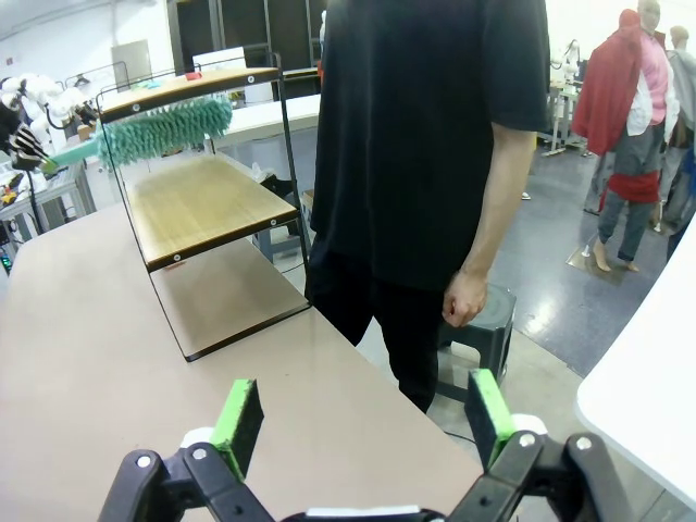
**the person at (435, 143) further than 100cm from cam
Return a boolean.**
false

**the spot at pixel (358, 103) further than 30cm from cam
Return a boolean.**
true

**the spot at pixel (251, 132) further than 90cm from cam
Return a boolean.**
true

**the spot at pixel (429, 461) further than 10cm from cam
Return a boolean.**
true

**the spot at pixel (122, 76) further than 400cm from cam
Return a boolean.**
true

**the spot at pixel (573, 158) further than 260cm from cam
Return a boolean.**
true

